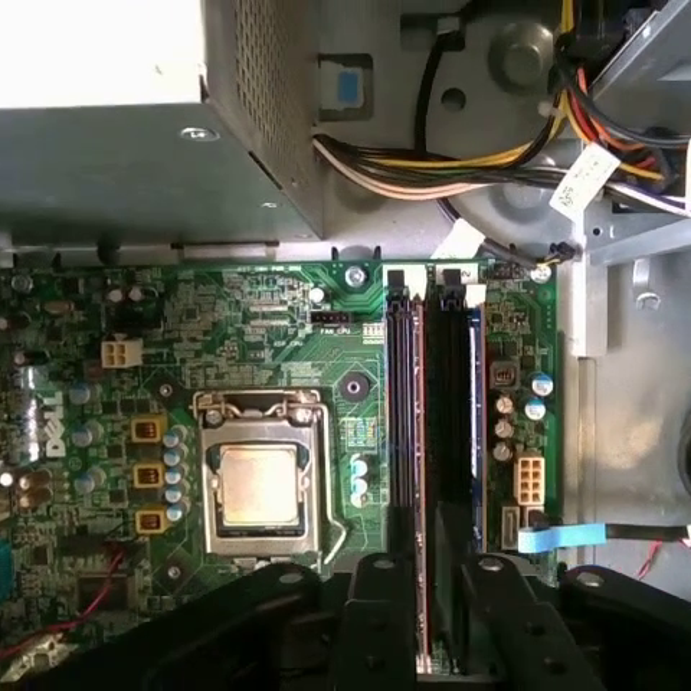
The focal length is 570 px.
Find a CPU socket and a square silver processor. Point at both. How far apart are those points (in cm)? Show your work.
CPU socket: pixel (262, 438), depth ~ 22.2 cm
Square silver processor: pixel (259, 485), depth ~ 22.3 cm
Gap in the image plane ~ 1.9 cm
Depth gap = 22.3 - 22.2 = 0.1 cm
Straight-line distance = sqrt(gap in the image plane**2 + depth gap**2) = sqrt(1.9**2 + 0.1**2) = 1.9 cm
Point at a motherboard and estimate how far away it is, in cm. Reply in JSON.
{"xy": [218, 423], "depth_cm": 22.5}
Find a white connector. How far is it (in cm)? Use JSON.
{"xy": [123, 353], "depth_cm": 21.5}
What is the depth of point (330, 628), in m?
0.106
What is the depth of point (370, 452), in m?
0.227
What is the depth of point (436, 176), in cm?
21.7
